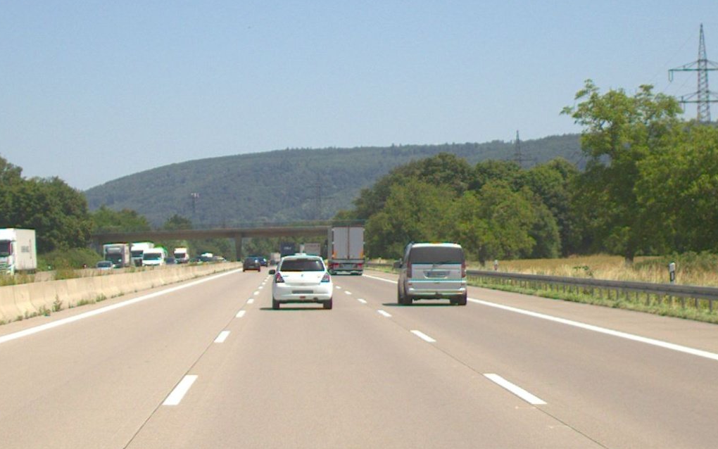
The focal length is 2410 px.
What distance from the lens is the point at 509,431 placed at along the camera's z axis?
20.5 metres

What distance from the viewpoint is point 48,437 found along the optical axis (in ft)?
64.8

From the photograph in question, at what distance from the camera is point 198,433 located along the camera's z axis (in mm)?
20222

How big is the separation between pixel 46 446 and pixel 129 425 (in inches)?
77.4

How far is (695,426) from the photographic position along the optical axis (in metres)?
21.2

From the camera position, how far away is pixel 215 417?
22.3m

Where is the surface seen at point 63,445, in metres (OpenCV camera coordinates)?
(-2.35, 1.75, 19.12)

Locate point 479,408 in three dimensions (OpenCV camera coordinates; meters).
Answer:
(1.17, 1.79, 23.52)

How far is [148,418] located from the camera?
2219 centimetres

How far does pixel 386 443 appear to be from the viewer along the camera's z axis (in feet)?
63.5

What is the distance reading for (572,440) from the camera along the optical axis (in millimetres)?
19558

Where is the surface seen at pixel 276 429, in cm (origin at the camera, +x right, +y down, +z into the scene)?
(-72, 177, 2093)

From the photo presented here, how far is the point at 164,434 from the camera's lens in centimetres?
2014
